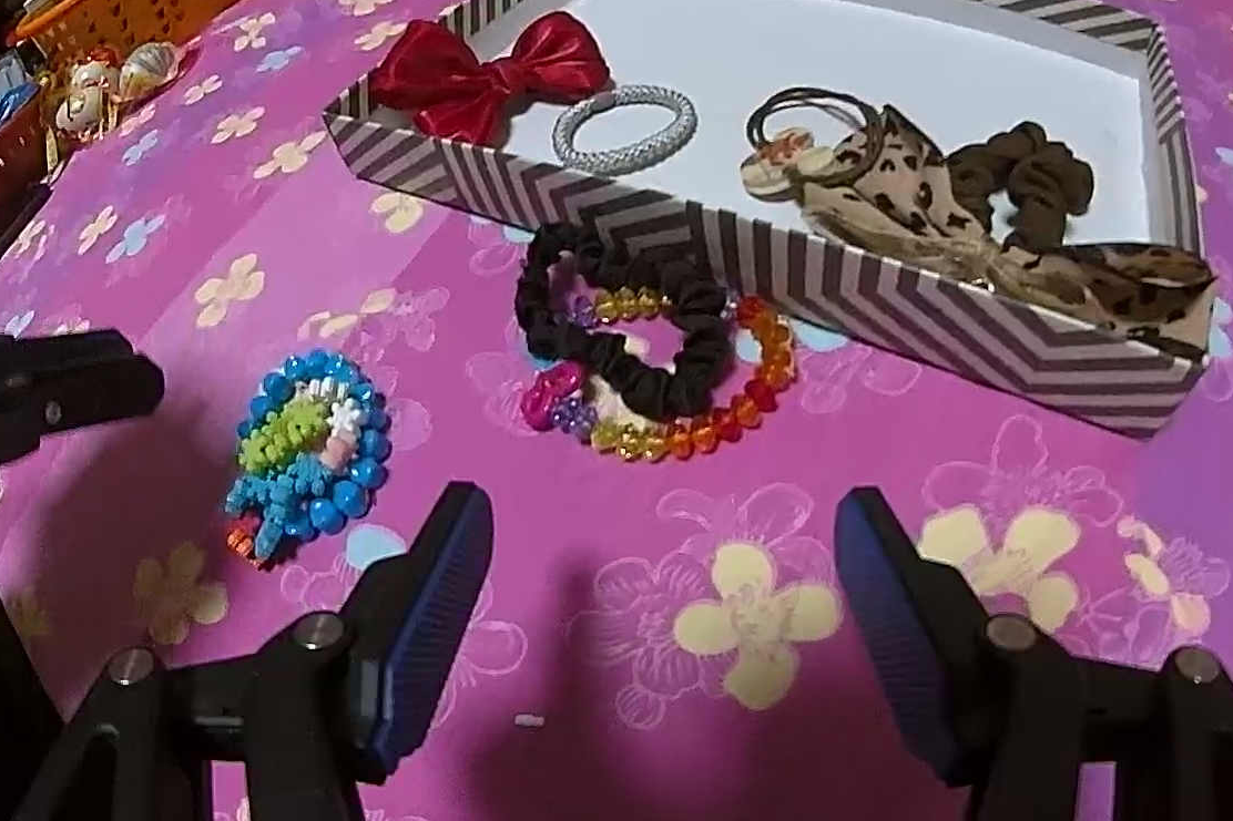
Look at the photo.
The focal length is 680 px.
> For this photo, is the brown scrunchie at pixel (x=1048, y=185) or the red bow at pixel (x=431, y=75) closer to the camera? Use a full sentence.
Looking at the brown scrunchie at pixel (x=1048, y=185) and the red bow at pixel (x=431, y=75), the camera sits closer to the brown scrunchie.
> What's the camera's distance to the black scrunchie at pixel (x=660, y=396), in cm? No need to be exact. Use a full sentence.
The camera is separated from the black scrunchie at pixel (x=660, y=396) by 18 centimetres.
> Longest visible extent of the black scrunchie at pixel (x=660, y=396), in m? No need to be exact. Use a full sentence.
The longest visible dimension of the black scrunchie at pixel (x=660, y=396) is 0.07 metres.
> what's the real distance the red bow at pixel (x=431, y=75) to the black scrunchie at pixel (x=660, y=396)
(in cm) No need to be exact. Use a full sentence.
The 3D distance between the red bow at pixel (x=431, y=75) and the black scrunchie at pixel (x=660, y=396) comes to 19 centimetres.
